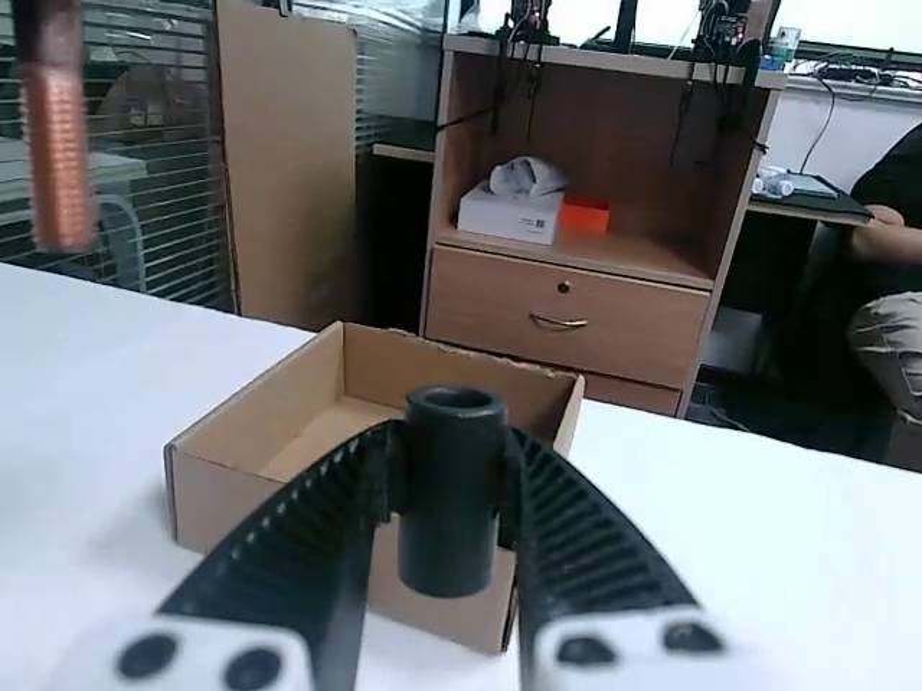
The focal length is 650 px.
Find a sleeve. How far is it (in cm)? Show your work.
Location: (454, 488)
Edge pixels: (446, 598), (459, 386)
Size in pixels = √((459 − 446)² + (598 − 386)²) = 212 px
True size ≈ 4.3 cm
Depth = focal length × true size / size in pixels = 650 × 4.3 / 212 = 13.2 cm
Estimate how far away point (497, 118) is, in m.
1.35
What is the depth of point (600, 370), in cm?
122.3
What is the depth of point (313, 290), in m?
1.45
